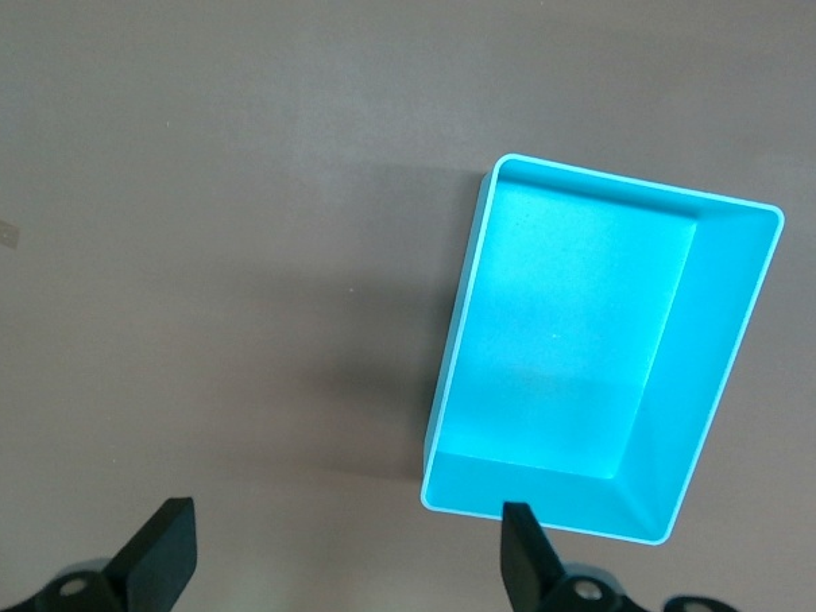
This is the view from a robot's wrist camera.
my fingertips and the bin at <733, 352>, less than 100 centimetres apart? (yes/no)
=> yes
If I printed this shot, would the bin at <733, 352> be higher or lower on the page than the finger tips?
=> higher
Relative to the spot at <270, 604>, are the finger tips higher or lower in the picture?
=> higher
